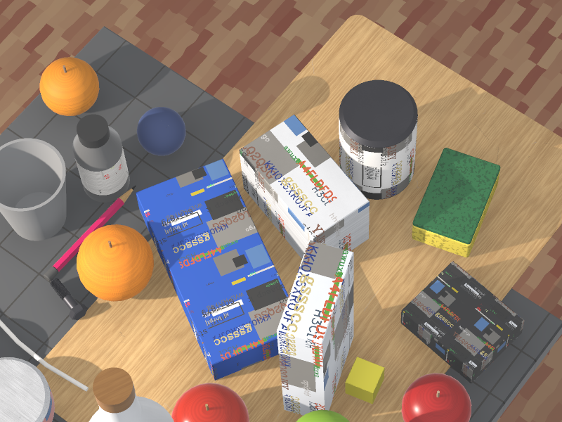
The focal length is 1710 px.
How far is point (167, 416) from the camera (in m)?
1.377
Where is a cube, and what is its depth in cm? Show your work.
Location: (364, 380)
Endpoints: (357, 398), (371, 363)
Span in the image = √((371 − 357)² + (398 − 363)²) = 38 px
Actual span ≈ 3.5 cm
Depth = focal length × actual span / span in the image = 1710 × 3.5 / 38 = 157.5 cm
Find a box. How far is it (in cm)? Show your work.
Location: (216, 266)
Endpoints: (180, 176), (261, 361)
Span in the image = √((261 − 180)² + (361 − 176)²) = 202 px
Actual span ≈ 20.0 cm
Depth = focal length × actual span / span in the image = 1710 × 20.0 / 202 = 169.3 cm
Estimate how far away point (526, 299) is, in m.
1.627
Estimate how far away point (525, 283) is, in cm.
248.9
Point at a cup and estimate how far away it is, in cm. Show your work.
Location: (31, 186)
Endpoints: (33, 138), (33, 240)
Span in the image = 240 − 138 = 102 px
Actual span ≈ 10.2 cm
Depth = focal length × actual span / span in the image = 1710 × 10.2 / 102 = 171.0 cm
